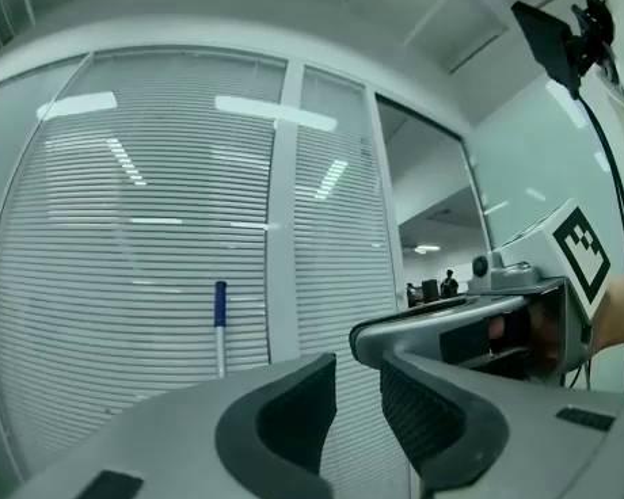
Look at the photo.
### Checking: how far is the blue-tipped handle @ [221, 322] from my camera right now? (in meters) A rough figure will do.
0.57 m.

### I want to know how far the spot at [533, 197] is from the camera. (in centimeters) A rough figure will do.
80 cm.

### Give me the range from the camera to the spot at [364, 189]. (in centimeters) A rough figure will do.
86 cm.

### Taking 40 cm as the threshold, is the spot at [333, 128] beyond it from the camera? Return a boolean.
True

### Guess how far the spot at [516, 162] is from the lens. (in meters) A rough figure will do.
0.89 m.

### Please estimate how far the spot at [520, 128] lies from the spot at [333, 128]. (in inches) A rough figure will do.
52 in.

